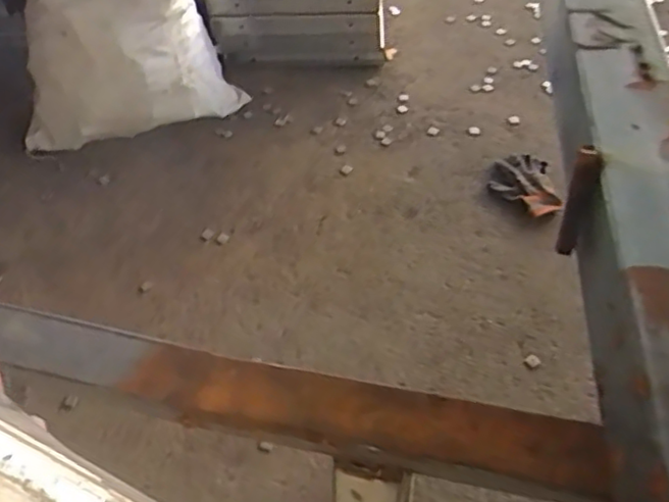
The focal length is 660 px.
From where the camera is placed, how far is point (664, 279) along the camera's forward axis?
0.420m

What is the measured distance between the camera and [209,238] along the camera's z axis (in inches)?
56.10

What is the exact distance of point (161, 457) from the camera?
1160mm

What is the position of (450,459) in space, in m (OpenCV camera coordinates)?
(0.076, 0.136, 0.433)

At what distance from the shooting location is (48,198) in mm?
1562

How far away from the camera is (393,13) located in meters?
1.807

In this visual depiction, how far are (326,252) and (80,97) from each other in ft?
2.108

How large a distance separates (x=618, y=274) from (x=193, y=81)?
1341 millimetres

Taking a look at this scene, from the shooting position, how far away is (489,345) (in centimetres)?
123.0

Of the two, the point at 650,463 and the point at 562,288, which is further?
the point at 562,288

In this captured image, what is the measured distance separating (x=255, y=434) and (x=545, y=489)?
0.195m

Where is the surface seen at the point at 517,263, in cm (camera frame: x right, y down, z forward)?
(36.5, 2.5, 132.4)

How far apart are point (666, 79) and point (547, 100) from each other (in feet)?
3.545

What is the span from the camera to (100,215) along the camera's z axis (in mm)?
1515

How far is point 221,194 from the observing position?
4.938ft

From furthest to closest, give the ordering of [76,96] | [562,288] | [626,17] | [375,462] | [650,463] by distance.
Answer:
1. [76,96]
2. [562,288]
3. [626,17]
4. [375,462]
5. [650,463]

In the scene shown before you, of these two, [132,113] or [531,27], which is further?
[531,27]

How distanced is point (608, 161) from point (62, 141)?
1.391 meters

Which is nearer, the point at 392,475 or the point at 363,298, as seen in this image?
the point at 392,475

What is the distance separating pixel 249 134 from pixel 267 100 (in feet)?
0.355

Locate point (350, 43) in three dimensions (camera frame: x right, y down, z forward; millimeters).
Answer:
(38, -505, 1614)

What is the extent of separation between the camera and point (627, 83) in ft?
1.775

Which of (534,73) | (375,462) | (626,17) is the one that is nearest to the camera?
(375,462)
